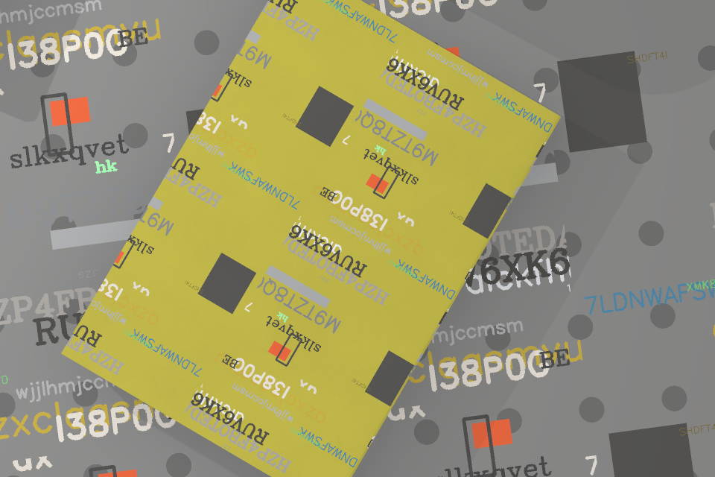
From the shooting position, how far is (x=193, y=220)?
0.94 m

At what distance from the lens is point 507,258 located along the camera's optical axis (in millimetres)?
955

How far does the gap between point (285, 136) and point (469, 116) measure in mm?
83

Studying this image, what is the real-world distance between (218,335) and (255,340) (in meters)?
0.02

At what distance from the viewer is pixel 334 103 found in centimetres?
93.7

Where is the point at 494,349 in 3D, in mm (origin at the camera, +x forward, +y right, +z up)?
(954, 62, -51)

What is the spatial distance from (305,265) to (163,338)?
7.1 cm

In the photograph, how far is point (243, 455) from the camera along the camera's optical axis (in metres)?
0.93

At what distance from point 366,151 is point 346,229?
36mm

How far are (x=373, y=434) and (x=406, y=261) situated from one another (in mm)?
78

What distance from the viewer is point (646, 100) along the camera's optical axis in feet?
3.14

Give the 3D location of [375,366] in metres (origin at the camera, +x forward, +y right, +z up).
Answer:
(0.933, 0.008, -0.057)

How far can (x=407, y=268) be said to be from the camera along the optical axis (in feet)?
3.07

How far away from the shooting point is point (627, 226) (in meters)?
0.96

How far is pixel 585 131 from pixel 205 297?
7.41 inches

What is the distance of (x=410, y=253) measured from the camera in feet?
3.07

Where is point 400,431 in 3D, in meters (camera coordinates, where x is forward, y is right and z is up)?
(0.953, 0.019, -0.087)

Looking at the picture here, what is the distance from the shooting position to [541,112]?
0.94 meters
